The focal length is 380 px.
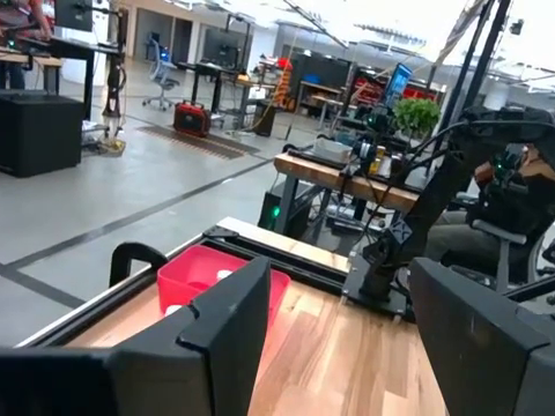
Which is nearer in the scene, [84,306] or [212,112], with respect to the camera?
[84,306]

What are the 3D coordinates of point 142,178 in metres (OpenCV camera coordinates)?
(-1.234, -0.273, 3.597)

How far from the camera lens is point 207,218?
3062 mm

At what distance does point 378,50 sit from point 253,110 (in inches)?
76.69

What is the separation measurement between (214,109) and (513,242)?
4.641 m

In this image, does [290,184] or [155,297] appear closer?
[155,297]

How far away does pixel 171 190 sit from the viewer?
346.6cm

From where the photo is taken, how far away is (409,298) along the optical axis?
71.2 cm

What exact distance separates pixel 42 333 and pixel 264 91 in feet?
16.590

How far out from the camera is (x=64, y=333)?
499 mm

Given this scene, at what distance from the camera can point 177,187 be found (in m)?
3.552

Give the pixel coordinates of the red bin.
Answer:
[211, 280]

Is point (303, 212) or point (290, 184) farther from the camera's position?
point (303, 212)

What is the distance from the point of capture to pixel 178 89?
562.8 centimetres

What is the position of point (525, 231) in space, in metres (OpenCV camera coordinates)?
(1.085, 0.104, 1.532)

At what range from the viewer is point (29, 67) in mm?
3347

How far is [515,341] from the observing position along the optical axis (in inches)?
2.26

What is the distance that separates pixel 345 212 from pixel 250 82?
8.976ft
